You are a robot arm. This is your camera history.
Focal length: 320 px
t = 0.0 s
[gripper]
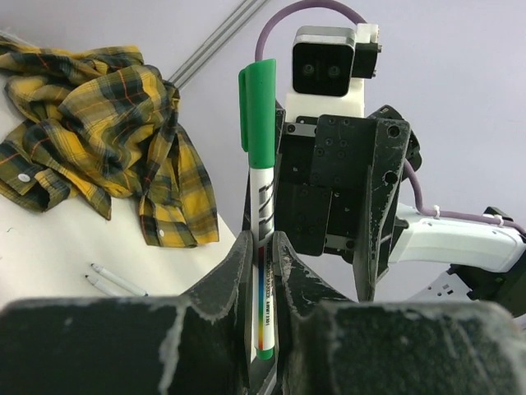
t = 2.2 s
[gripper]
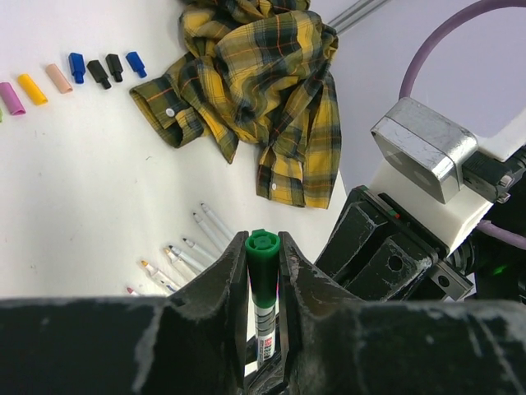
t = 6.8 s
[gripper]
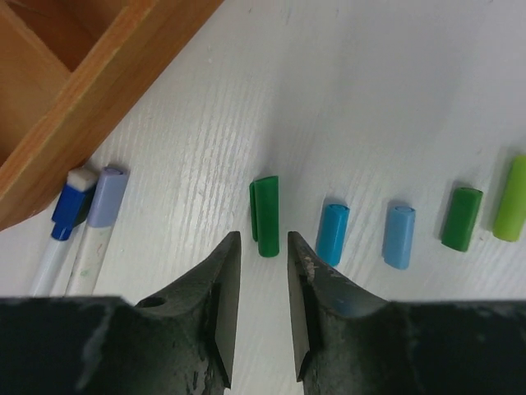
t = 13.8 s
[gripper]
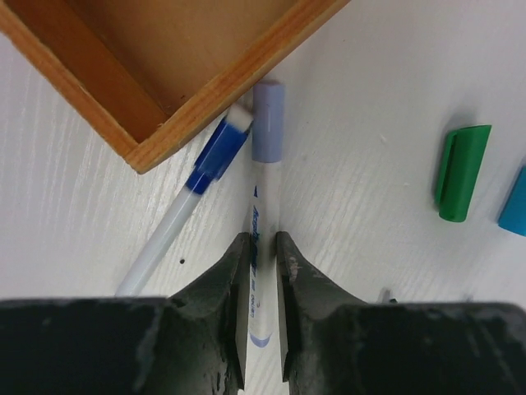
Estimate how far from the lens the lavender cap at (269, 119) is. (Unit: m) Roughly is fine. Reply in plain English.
Its depth is about 0.13 m.
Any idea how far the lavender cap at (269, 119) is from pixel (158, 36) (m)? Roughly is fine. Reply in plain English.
Somewhere around 0.05 m.
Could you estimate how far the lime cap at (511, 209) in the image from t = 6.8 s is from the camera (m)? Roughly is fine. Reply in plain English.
Around 0.15 m.
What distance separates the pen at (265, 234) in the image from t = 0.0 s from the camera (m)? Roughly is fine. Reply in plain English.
That's 0.14 m.
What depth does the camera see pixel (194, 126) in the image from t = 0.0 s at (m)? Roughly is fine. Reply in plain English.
I'd say 0.92 m.
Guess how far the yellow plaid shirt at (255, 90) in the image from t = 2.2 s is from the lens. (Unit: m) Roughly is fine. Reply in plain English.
Estimated at 0.51 m.
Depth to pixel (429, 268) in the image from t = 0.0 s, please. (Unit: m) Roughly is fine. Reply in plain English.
Close to 0.75 m.
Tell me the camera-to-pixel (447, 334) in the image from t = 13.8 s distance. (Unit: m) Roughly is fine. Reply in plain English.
Close to 0.03 m.
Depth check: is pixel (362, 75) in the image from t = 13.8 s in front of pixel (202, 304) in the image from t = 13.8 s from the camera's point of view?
no
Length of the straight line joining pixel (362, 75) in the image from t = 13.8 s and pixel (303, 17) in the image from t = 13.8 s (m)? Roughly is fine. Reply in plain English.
roughly 0.06 m
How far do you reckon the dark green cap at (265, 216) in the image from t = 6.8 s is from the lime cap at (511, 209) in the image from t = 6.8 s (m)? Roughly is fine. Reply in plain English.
About 0.12 m.
